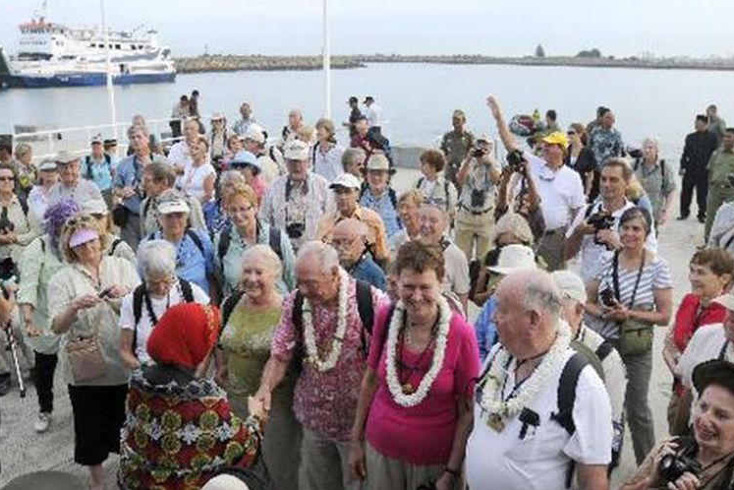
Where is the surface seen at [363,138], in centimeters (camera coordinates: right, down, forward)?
(-6, -155, 1077)

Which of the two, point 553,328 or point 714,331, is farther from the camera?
point 714,331

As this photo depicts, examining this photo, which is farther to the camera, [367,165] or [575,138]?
[575,138]

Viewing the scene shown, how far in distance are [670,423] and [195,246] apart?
2.91m

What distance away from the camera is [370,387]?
3.30 m

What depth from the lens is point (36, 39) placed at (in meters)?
79.1

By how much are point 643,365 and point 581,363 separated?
1900mm

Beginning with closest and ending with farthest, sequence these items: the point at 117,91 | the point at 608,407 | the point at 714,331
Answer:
the point at 608,407
the point at 714,331
the point at 117,91

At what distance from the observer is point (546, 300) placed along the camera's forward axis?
8.08 ft

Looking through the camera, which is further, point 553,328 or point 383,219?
point 383,219

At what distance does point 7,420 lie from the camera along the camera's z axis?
5.30 m

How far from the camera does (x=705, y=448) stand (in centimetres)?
234

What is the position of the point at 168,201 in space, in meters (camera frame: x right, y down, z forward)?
(-1.25, -0.27, 4.66)

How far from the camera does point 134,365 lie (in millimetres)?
3882

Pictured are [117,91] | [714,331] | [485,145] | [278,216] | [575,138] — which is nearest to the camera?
[714,331]

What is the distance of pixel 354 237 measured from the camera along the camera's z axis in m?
4.27

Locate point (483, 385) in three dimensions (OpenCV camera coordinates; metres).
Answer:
(0.43, 0.51, 2.71)

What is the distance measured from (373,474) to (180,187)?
14.7ft

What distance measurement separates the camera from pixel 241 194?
464cm

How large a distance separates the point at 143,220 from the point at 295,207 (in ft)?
3.84

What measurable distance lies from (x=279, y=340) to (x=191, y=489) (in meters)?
1.05

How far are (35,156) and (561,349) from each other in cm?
1355

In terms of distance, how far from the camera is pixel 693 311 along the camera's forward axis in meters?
3.83
